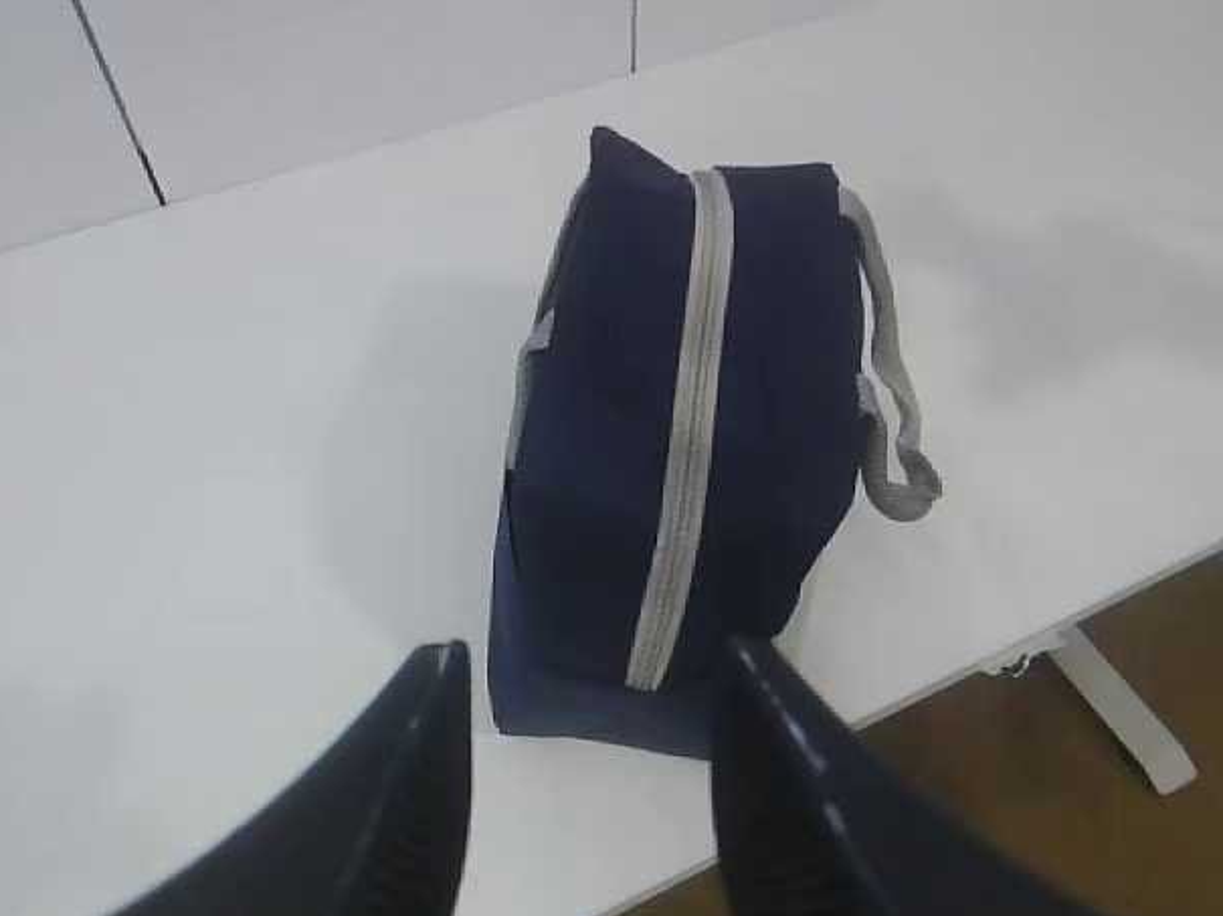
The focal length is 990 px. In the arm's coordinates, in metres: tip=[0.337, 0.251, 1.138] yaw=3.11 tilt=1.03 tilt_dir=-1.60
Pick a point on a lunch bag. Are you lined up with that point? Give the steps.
Lunch bag: at (698, 405)
Going straight down, the gripper lands: below the image
Error right in the image ≈ 0.039 m
Error up in the image ≈ 0.185 m
Image right, in the arm's axes = (cos(yaw), sin(yaw)) = (cos(3.11), sin(3.11)) = (-1.000, 0.032)
Image up, in the arm's axes = (-sin(yaw), cos(yaw)) = (-0.032, -1.000)
Move = error right * image right + error up * image up = 0.039 * (-1.000, 0.032) + 0.185 * (-0.032, -1.000) = (-0.045, -0.184) m
Target = tip + move = (0.337, 0.251) + (-0.045, -0.184) = (0.292, 0.067) m
Length of the move = sqrt((-0.045)^2 + (-0.184)^2) = 0.189 m
Lined up (within 0.02 m)? 0.189 >= 0.02, so no
